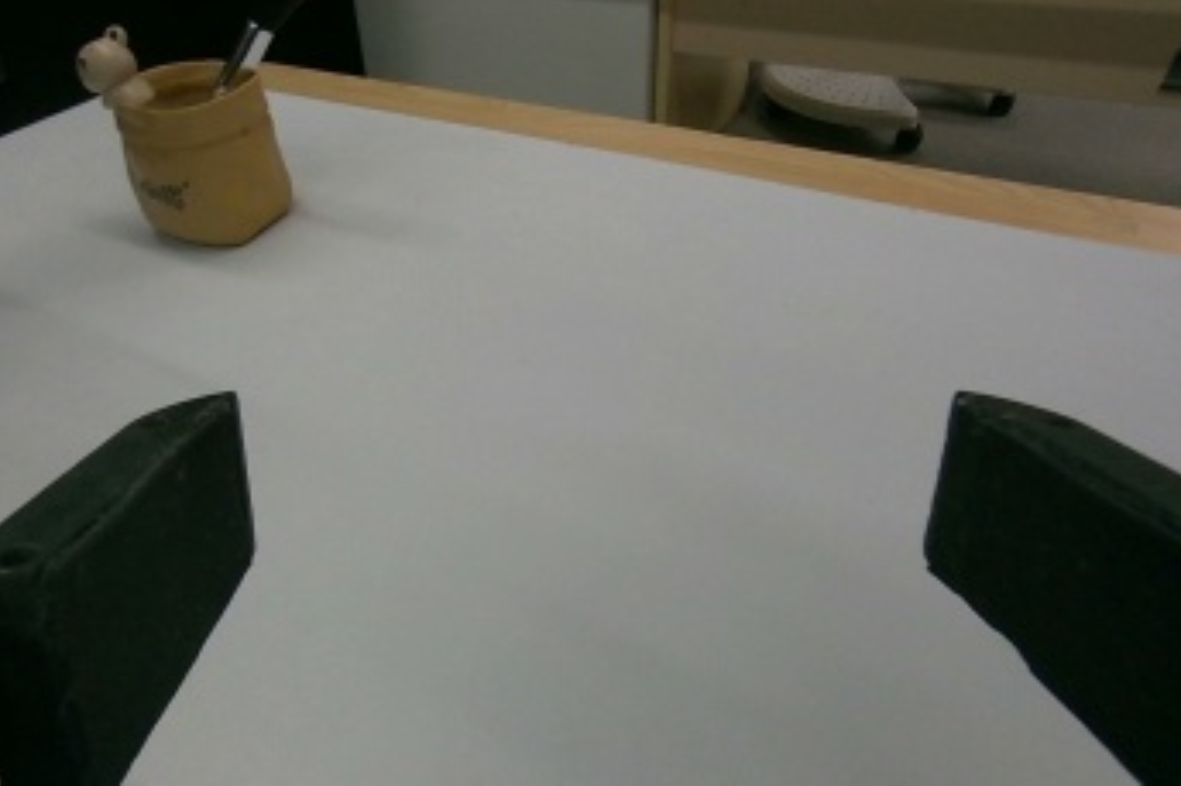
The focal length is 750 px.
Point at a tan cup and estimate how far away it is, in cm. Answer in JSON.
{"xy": [200, 145], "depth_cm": 36.5}
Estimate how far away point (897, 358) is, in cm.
29.7
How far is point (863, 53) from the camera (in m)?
1.292
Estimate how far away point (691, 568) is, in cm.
23.0
